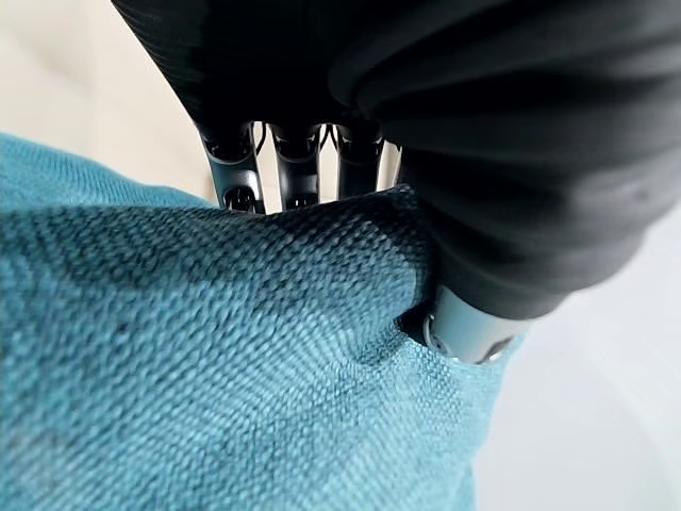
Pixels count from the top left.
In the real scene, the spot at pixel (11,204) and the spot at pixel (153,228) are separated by 76 millimetres, point to point.
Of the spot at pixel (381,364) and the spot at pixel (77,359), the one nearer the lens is the spot at pixel (77,359).
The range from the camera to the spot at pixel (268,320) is 68 millimetres.
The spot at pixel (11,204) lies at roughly 103 millimetres from the camera.
